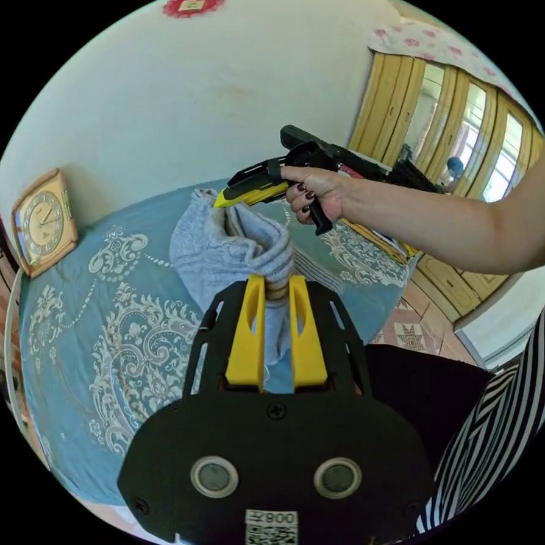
How far back from the lens is the point at (333,366), in centimeters?
6.3 centimetres

Depth estimate for the point at (288,389), please. [centimeters]
23.8 centimetres

which is nearer, the point at (133,249) or the point at (152,186)
the point at (133,249)

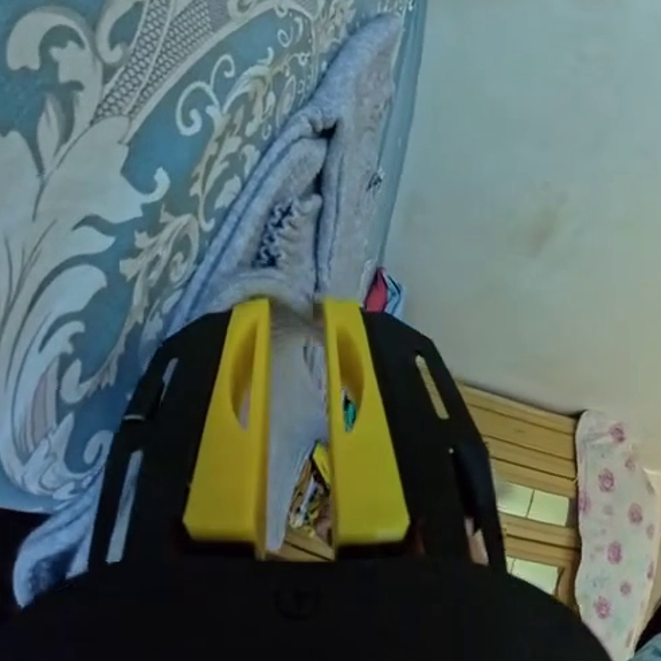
How far back from the lens is the point at (311,144), in centimeters?
21.6 centimetres

Depth estimate for the point at (159,114), please. [centimeters]
10.3 centimetres

which is nearer, the point at (410,430) or the point at (468,375)
the point at (410,430)

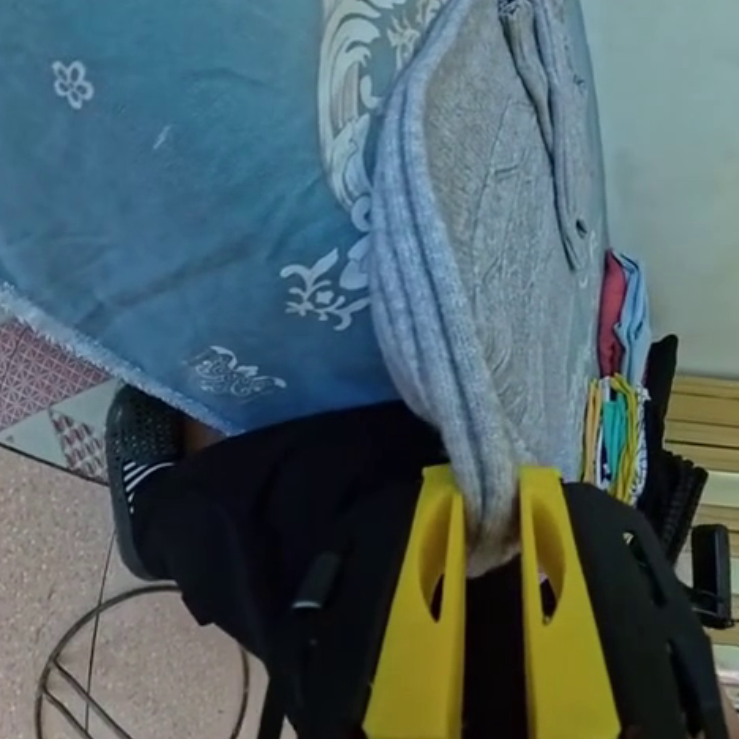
How far back from the lens is the point at (697,139), in centimeters?
79.1 centimetres

Depth estimate for the point at (171,322), please. [centimeters]
25.7 centimetres

which is nearer, the point at (733,131) or the point at (649,368)
the point at (733,131)

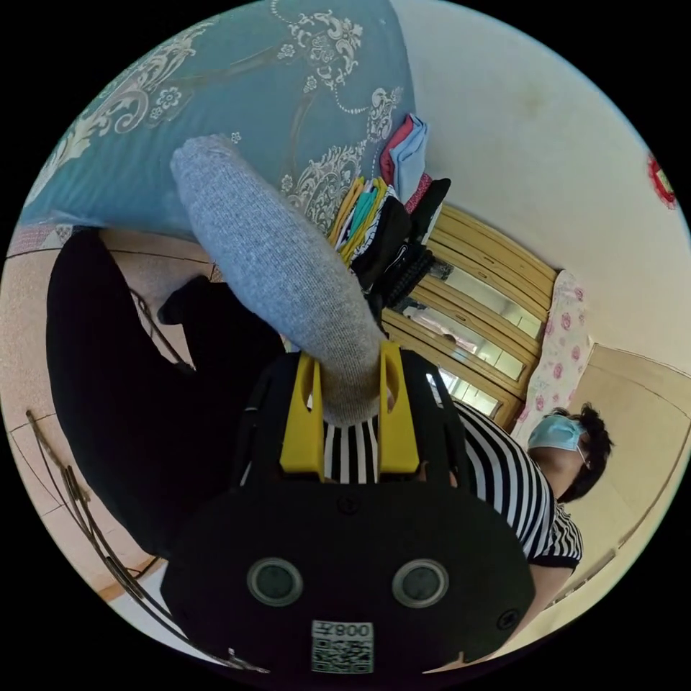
How far back from the lens is the point at (484,386), in centimeters?
127.6 centimetres

Depth estimate for the point at (462,198), please. [centimeters]
96.6 centimetres

which is nearer, the point at (481,391) or the point at (304,183)
the point at (304,183)

